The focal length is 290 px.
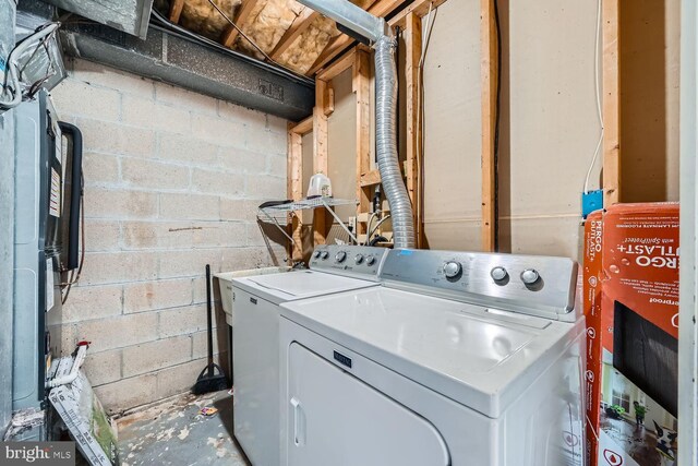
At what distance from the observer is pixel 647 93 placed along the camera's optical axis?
1031 millimetres

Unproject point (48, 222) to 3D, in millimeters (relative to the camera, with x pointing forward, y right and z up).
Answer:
(1328, -1377, 50)

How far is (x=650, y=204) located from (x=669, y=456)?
0.68 m

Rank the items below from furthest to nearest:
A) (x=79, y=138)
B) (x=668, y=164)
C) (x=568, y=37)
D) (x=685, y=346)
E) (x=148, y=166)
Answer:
(x=148, y=166) → (x=79, y=138) → (x=568, y=37) → (x=668, y=164) → (x=685, y=346)

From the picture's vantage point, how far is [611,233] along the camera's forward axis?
90cm

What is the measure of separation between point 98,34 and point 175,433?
2342 millimetres

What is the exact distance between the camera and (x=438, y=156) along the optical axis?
1.66 m

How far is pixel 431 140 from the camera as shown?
1.70 m

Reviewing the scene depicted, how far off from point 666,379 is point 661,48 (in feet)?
3.55

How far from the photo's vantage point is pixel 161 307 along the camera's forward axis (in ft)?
6.72

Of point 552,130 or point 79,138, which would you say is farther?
point 79,138

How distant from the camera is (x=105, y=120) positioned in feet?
6.09

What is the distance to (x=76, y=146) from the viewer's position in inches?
64.2

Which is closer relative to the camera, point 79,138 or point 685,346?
point 685,346

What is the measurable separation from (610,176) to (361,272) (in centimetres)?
107

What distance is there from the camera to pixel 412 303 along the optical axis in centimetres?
107

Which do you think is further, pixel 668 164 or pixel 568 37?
pixel 568 37

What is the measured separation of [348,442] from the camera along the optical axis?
736 millimetres

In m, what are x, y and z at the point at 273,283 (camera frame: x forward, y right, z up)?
(1.40, -0.37, -0.24)

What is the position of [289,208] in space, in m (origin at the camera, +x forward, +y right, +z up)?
(2.48, -0.51, 0.21)

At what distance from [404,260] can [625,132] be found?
95 centimetres

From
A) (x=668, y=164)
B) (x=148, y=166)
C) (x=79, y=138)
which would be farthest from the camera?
(x=148, y=166)

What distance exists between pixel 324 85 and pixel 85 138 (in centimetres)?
166
